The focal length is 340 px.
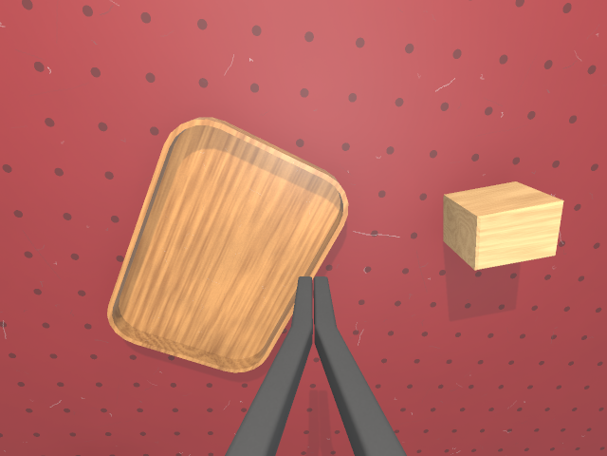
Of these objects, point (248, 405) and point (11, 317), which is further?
point (248, 405)

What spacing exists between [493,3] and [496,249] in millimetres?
133

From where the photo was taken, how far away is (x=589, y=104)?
0.206m

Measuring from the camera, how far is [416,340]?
0.269m

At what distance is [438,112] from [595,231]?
0.153 metres

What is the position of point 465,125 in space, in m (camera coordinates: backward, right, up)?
(-0.206, 0.099, 0.062)

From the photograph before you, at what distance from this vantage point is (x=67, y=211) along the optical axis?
20.7 centimetres

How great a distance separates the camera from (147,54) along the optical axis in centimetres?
17.8

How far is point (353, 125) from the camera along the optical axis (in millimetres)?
200

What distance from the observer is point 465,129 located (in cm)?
20.6

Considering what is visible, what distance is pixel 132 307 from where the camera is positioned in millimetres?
234

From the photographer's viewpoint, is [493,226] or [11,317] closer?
[493,226]

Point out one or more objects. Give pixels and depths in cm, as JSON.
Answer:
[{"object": "tray", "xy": [223, 246], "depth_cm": 22.1}, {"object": "block", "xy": [502, 224], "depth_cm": 18.6}]

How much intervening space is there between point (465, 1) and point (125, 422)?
380mm

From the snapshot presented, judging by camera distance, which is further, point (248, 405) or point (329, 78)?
point (248, 405)

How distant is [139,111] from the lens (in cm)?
18.8

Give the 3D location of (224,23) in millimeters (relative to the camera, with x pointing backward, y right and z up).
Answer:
(-175, -41, 106)

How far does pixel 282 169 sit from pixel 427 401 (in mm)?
243
